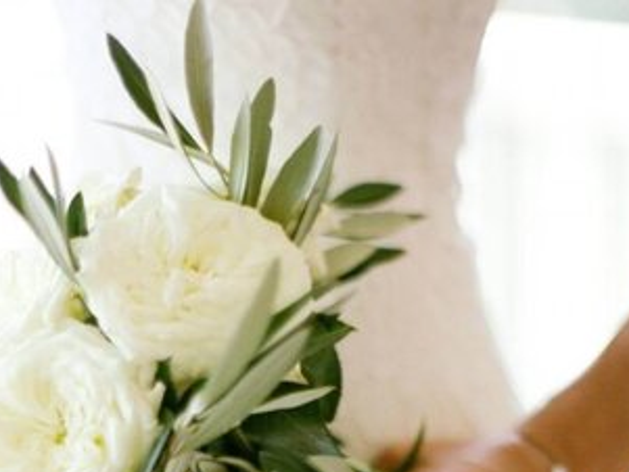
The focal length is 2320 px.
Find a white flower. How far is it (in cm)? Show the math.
Pixel: (182, 274)
Endpoints: (86, 295), (301, 251)
Span in pixels = sqrt((301 - 86)^2 + (295 - 251)^2) = 219 px
Physical span: about 10.0 cm
Depth = focal length * physical span / span in pixels = 2320 * 10.0 / 219 = 105.9 cm
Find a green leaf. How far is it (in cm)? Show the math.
Pixel: (243, 339)
Endpoints: (207, 406), (278, 266)
Span in pixels = sqrt((278 - 207)^2 + (406 - 266)^2) = 157 px
Physical span: about 6.9 cm
Depth = focal length * physical span / span in pixels = 2320 * 6.9 / 157 = 102.0 cm
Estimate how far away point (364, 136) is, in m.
1.25
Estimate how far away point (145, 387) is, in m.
1.06
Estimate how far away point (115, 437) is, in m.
1.04
